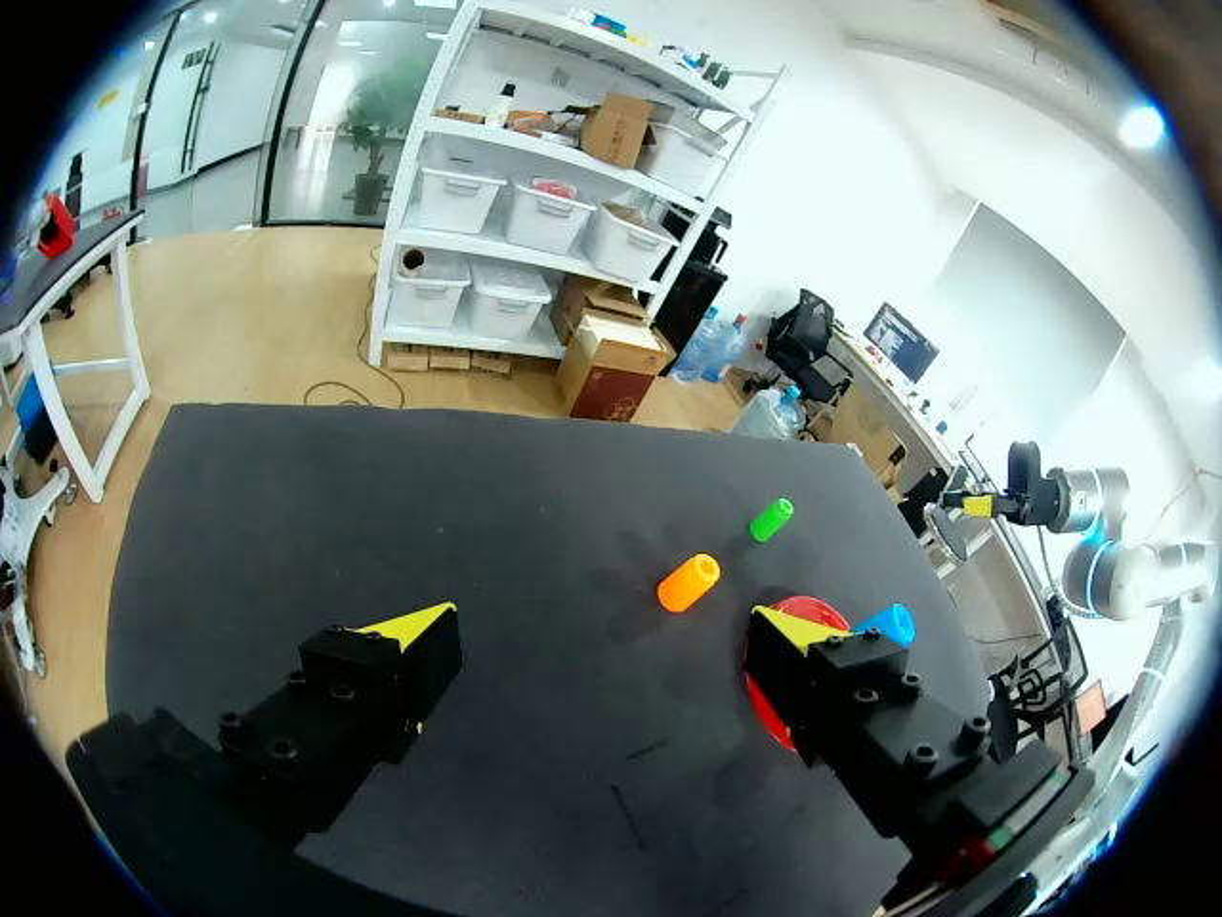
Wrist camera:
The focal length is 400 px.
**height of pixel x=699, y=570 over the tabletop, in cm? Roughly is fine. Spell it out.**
four centimetres

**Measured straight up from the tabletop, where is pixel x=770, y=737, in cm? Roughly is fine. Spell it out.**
zero centimetres

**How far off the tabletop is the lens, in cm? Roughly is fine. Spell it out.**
twenty-seven centimetres

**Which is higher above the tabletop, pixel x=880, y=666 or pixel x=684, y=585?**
pixel x=880, y=666

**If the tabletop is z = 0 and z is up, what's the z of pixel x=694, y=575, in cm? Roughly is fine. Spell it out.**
four centimetres

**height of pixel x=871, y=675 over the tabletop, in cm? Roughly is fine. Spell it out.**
twenty-two centimetres

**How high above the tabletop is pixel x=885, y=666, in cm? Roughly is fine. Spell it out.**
twenty-two centimetres

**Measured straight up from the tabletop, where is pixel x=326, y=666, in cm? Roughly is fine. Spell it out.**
eighteen centimetres

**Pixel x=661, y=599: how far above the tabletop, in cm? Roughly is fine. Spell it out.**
zero centimetres

